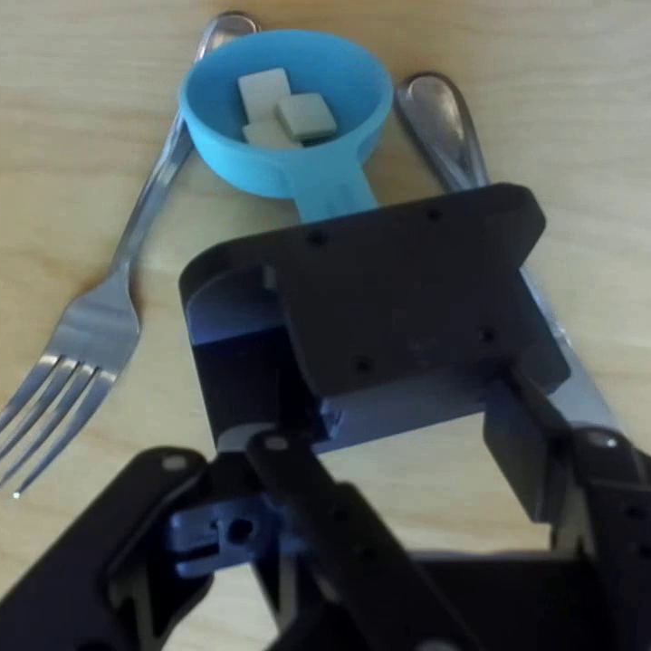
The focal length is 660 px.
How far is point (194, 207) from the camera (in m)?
0.241
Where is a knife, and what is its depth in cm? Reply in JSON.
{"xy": [448, 134], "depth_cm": 25.1}
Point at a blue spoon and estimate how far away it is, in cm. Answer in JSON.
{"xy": [284, 171], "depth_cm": 19.7}
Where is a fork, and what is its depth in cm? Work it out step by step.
Pixel: (95, 330)
Edges: (73, 300), (137, 341)
Span in pixels = sqrt((137 - 73)^2 + (341 - 300)^2) = 76 px
Physical span ≈ 2.6 cm
Depth = focal length * physical span / span in pixels = 660 * 2.6 / 76 = 22.6 cm
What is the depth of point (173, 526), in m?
0.106
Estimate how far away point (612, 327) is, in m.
0.224
